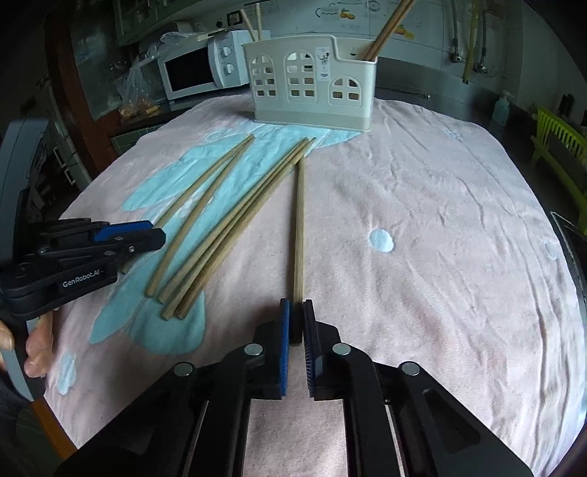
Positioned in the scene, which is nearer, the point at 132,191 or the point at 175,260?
the point at 175,260

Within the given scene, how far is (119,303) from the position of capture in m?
0.14

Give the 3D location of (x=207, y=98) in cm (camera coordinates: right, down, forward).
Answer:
(-31.7, -56.0, 65.6)

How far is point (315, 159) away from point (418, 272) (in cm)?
16.1

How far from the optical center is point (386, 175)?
0.673 feet

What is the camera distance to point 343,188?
19.6 centimetres

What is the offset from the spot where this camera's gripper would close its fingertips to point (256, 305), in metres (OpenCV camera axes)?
(-0.023, -0.002, 0.005)

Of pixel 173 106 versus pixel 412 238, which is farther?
pixel 173 106

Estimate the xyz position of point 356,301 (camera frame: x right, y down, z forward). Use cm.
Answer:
(3.8, 3.1, 12.9)

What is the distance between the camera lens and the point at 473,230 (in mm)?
154

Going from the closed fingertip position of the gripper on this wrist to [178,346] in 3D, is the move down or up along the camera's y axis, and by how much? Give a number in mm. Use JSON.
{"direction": "down", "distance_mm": 24}

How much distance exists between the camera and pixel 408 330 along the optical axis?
113 millimetres

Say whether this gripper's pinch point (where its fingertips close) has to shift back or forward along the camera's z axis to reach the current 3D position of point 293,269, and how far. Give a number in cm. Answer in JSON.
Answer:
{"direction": "forward", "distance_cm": 1.9}

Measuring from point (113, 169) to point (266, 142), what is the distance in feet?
1.01

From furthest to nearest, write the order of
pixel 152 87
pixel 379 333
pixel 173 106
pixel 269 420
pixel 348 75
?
pixel 152 87 > pixel 173 106 > pixel 348 75 > pixel 379 333 > pixel 269 420

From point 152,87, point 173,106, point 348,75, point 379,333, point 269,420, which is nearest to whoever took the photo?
point 269,420

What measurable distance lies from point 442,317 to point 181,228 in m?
0.21

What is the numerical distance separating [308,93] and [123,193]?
0.959 ft

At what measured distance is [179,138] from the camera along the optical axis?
1.083 feet

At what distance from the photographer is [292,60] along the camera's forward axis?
22.7 cm

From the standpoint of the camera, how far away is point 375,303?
0.415 ft

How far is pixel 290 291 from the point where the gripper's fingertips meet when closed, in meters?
0.01

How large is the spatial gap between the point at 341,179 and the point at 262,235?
0.314 feet

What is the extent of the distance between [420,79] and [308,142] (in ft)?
2.98

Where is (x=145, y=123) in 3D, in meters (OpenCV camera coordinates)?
(-0.633, -0.544, 0.704)

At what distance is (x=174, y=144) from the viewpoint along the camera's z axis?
0.32m

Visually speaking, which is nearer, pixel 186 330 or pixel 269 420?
pixel 269 420
